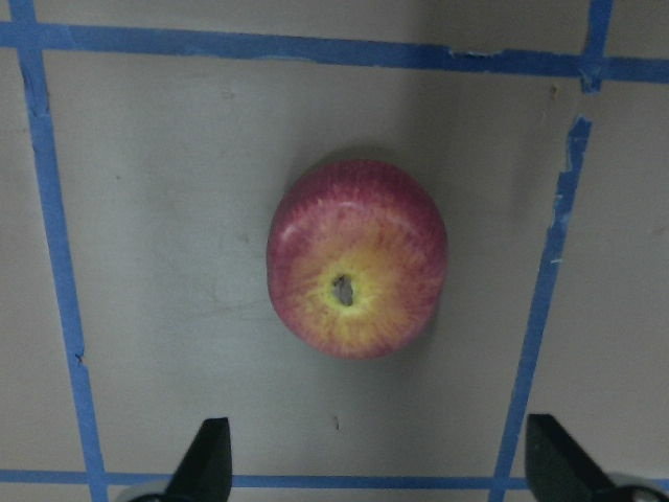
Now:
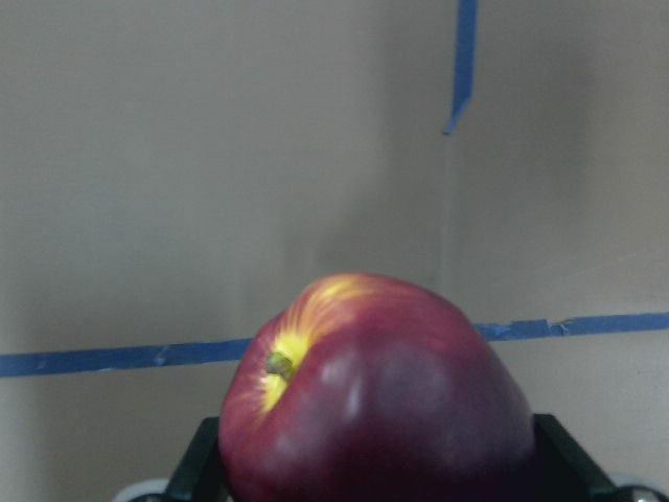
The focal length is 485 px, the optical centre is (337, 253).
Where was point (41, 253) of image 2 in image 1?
out of view
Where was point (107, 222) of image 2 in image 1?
out of view
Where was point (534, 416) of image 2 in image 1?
on the gripper
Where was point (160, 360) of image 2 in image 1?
out of view
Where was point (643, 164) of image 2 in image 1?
out of view
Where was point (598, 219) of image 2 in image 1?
out of view
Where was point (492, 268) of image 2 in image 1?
out of view
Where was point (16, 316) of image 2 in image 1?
out of view
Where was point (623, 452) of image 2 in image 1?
out of view
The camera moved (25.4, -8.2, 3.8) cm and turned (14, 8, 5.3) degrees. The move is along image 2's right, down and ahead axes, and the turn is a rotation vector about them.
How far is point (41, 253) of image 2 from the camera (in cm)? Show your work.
Same point in image 1: out of view, so can't triangulate
Depth ≈ 20.2 cm
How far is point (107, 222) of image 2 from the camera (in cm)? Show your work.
Same point in image 1: out of view, so can't triangulate
Depth ≈ 20.5 cm
